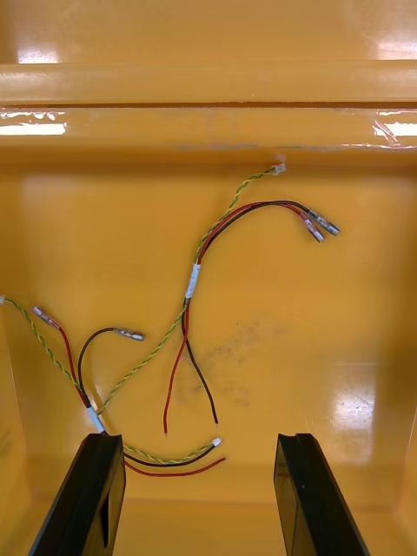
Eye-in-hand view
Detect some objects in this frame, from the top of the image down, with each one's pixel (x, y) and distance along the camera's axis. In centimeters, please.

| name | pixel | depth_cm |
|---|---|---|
| yellow plastic bin | [128, 130] | 14.2 |
| wire harness | [313, 221] | 21.3 |

